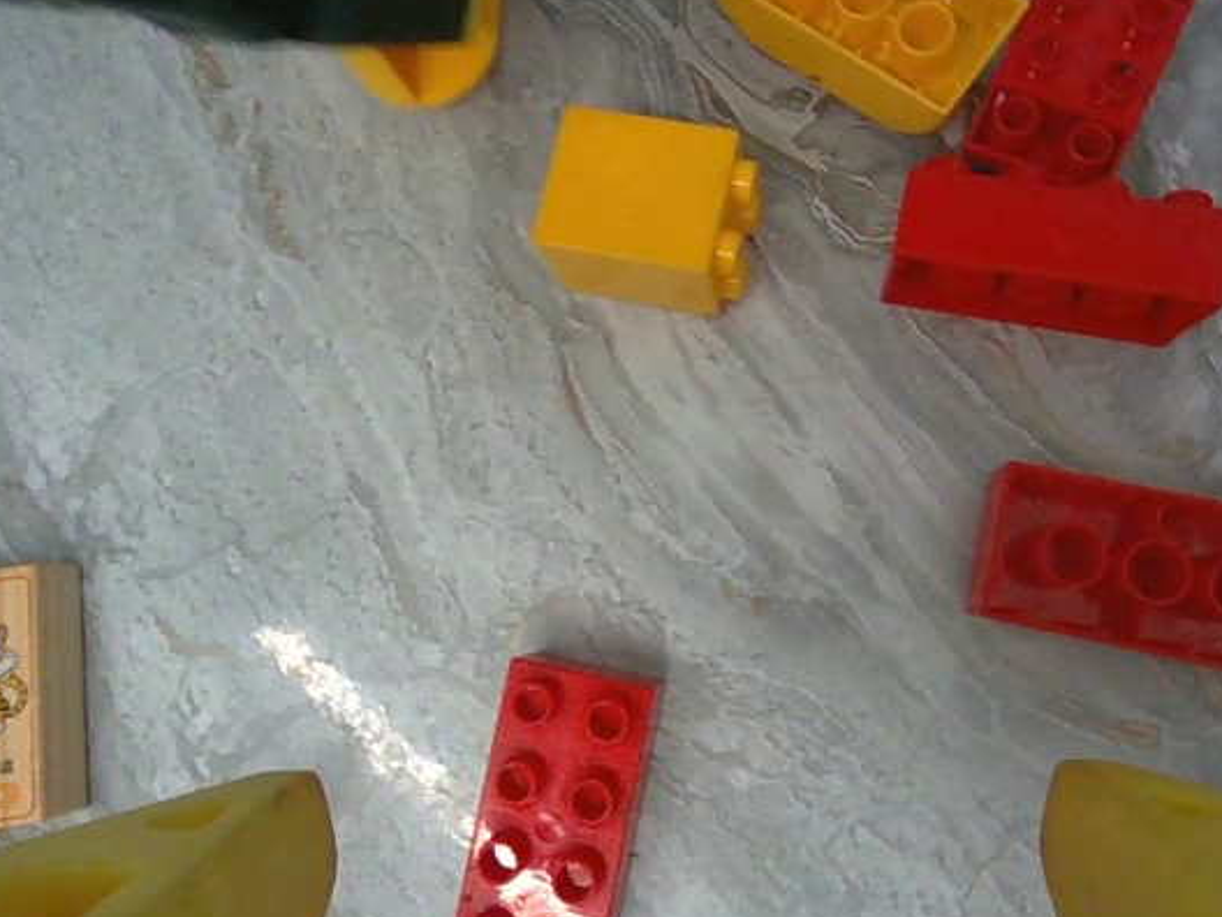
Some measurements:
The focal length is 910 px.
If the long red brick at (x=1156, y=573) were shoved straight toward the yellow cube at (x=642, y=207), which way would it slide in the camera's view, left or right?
left
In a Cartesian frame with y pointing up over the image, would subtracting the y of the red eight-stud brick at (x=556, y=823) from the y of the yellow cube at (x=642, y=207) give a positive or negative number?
positive
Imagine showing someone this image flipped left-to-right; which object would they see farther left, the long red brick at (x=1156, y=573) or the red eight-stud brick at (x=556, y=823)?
the long red brick
